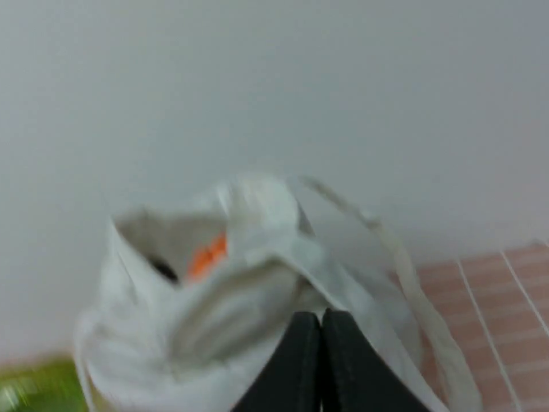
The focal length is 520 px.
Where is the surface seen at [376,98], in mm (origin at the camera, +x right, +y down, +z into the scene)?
(102, -109, 521)

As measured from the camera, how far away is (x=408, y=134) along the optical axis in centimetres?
53.3

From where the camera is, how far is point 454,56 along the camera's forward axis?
19.38 inches

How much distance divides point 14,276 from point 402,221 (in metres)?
0.479

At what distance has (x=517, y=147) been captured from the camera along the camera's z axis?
1.725 feet

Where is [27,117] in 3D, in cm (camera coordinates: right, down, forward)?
(-26.1, -9.4, 57.0)

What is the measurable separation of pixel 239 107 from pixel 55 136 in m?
0.204

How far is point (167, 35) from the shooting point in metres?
0.514

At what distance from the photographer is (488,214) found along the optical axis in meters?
0.561

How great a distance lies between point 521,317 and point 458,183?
16.9cm

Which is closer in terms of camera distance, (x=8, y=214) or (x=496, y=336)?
(x=496, y=336)

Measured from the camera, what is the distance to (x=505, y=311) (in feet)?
1.459

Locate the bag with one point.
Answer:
(185, 320)

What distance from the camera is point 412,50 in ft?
1.624

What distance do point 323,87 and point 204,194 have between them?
0.586 ft

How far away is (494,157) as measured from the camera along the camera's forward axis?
533 mm

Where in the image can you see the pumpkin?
(208,258)
